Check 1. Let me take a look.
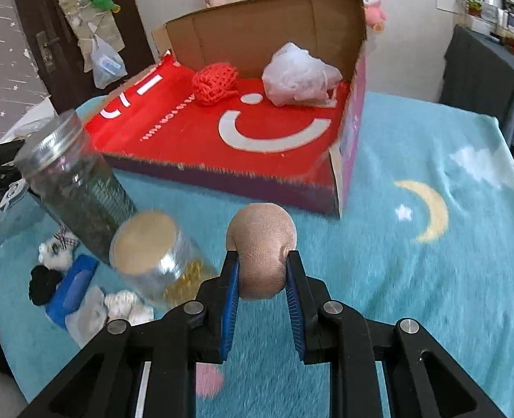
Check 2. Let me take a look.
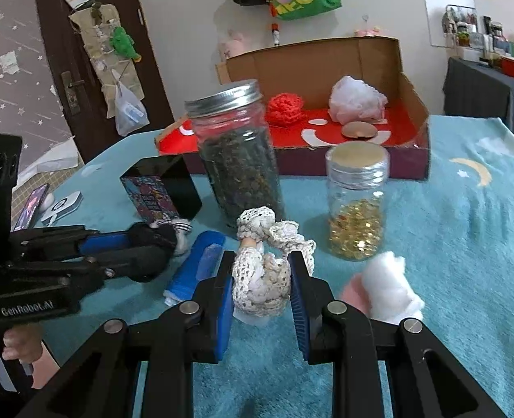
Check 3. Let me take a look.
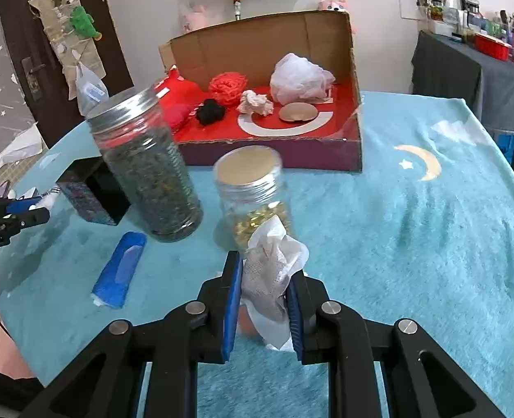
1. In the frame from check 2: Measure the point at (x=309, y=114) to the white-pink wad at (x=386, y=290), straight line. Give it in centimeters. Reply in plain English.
It comes to 39.6 centimetres.
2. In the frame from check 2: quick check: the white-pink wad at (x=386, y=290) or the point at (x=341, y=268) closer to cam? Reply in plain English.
The white-pink wad at (x=386, y=290) is nearer.
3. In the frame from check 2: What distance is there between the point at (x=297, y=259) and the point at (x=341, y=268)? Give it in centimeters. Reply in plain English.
8.1 centimetres or so.
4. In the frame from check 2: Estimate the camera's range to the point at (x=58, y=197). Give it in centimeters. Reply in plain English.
45.5 centimetres or so.
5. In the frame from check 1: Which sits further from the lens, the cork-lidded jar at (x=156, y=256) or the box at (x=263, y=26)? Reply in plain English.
Looks like the box.
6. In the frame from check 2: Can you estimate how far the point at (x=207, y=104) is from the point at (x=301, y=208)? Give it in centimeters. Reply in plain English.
Around 13.4 centimetres.
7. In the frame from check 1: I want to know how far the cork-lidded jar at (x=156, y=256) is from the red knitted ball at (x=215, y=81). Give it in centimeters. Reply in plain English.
Around 29.3 centimetres.
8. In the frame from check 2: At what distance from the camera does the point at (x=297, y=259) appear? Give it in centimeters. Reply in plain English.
The camera is 11.0 centimetres from the point at (x=297, y=259).
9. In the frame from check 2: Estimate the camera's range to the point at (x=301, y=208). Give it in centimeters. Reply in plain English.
Maybe 24.1 centimetres.
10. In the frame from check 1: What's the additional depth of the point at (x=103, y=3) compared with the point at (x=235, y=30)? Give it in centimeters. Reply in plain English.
I'd say 55.2 centimetres.
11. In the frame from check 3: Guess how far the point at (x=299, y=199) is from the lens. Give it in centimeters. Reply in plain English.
Around 22.4 centimetres.
